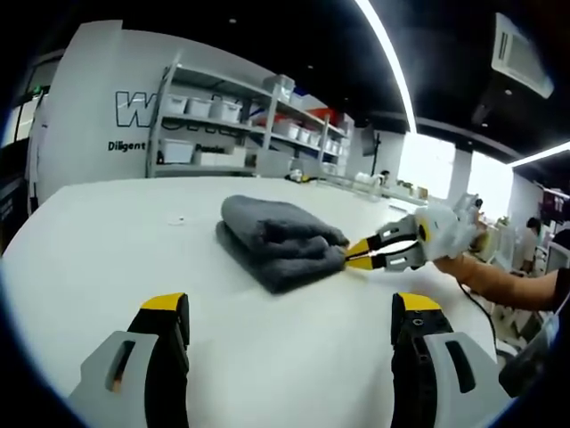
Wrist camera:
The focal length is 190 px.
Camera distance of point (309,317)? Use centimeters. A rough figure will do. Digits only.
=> 17
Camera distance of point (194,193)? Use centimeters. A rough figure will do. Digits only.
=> 58
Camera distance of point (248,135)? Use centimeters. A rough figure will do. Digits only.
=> 289
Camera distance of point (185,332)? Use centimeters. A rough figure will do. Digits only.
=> 8
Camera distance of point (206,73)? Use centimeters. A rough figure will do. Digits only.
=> 154
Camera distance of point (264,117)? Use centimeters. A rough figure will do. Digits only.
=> 292
